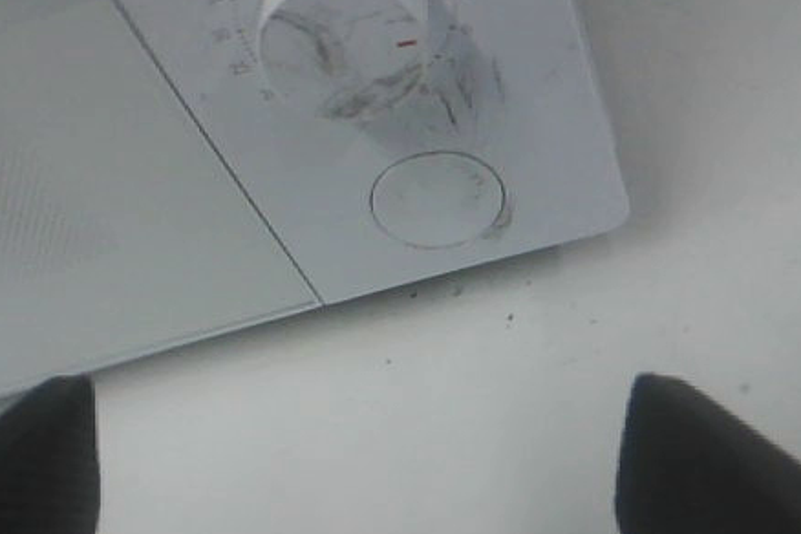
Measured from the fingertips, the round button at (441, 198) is 5.0 inches away.
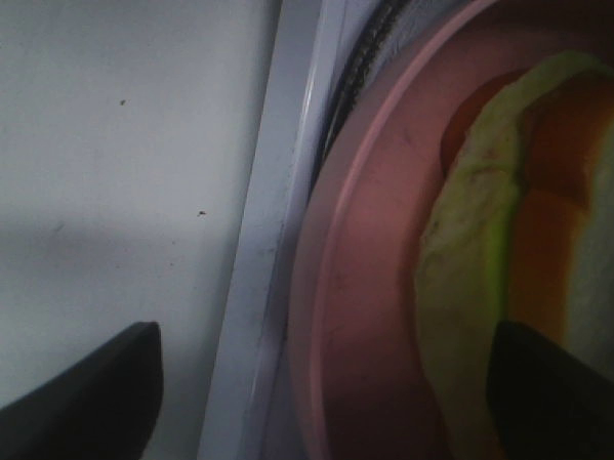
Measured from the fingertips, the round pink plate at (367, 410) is 2.6 inches away.
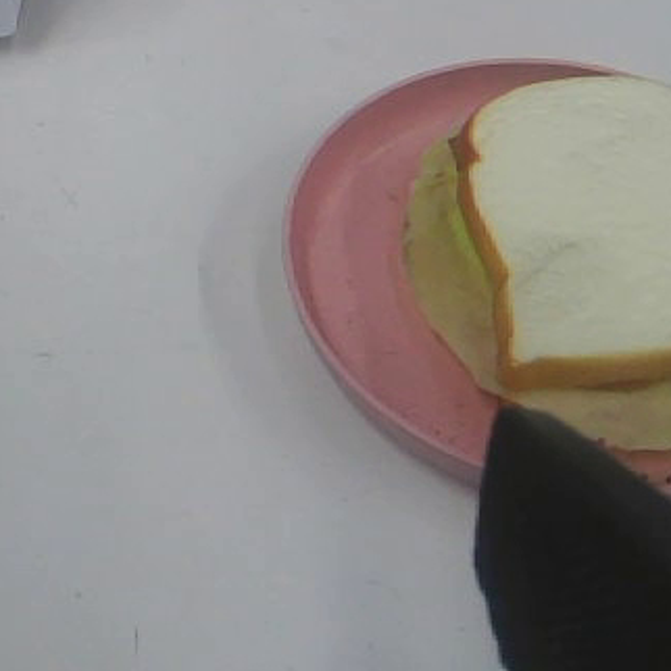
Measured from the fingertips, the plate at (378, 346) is 11.6 inches away.
